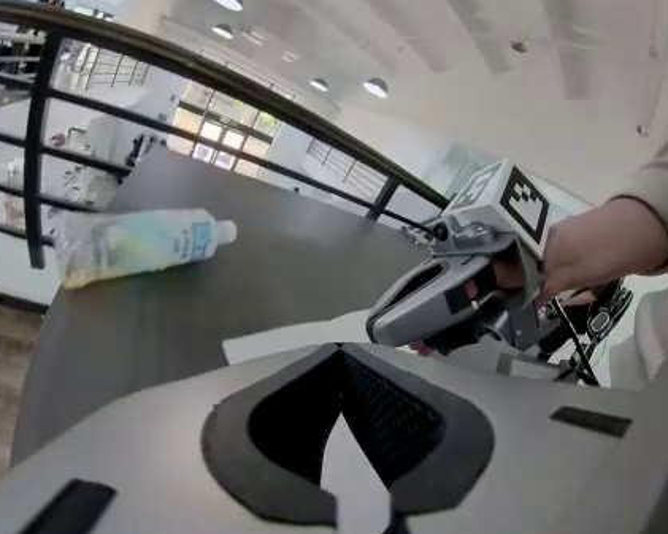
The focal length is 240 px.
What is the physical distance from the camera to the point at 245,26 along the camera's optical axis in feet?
13.024

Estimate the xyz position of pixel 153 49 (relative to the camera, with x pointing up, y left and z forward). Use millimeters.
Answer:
(555, 497, 385)

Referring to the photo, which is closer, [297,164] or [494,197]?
[494,197]

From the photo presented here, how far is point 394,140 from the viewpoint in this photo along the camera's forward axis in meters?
4.962

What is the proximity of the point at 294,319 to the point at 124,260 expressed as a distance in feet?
0.707

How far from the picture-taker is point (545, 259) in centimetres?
16.6

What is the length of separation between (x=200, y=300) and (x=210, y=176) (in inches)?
16.43

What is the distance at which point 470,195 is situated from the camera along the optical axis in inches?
7.92

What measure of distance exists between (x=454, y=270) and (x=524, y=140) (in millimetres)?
4471

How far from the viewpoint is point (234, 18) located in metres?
3.675

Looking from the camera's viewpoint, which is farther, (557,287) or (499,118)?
(499,118)

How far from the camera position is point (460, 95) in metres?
3.617

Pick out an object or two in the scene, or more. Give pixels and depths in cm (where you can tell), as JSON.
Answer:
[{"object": "notebook", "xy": [287, 336], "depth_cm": 29.7}, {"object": "black railing", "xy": [27, 122]}]

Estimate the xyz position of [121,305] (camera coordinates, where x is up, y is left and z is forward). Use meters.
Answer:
(-0.046, 0.210, 0.196)

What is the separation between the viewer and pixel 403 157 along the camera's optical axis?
4805mm

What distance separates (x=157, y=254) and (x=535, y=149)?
4.519 m

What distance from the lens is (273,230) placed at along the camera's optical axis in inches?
19.79

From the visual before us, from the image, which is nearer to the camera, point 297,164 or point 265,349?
point 265,349
